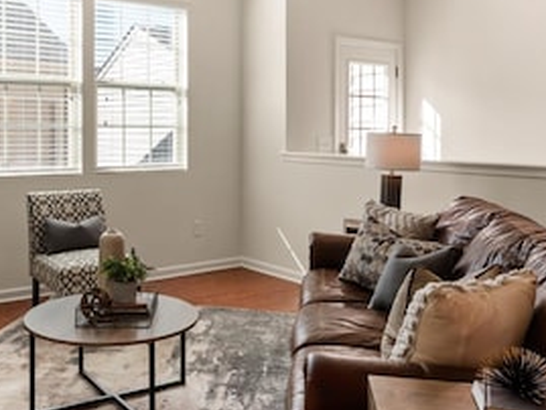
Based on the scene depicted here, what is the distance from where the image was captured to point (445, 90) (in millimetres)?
6125

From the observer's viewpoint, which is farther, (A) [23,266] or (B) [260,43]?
(B) [260,43]

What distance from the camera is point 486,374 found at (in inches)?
61.0

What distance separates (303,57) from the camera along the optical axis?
216 inches

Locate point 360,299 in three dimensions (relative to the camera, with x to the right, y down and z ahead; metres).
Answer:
(0.39, 0.43, 3.16)

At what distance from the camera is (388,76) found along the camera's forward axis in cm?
628

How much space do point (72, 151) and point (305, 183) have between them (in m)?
1.90

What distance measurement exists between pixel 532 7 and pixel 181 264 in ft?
11.8

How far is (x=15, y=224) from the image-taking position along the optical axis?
4.53 meters

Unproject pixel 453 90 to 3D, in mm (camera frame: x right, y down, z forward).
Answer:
(1619, -1075, 6063)

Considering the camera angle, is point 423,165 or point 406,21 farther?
point 406,21

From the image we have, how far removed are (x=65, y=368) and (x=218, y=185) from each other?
2742mm

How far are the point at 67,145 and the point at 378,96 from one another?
119 inches

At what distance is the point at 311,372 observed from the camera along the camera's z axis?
1.77 m

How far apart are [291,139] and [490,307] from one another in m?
3.72

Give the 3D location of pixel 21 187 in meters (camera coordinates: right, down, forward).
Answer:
(-1.87, -0.13, 4.52)

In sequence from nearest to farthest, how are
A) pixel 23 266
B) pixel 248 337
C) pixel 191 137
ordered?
1. pixel 248 337
2. pixel 23 266
3. pixel 191 137

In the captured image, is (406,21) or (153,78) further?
(406,21)

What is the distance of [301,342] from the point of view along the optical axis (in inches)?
102

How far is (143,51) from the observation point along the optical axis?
513 cm

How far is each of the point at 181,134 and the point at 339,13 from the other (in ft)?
5.96

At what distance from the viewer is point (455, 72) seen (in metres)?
6.02

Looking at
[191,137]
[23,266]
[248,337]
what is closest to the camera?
[248,337]
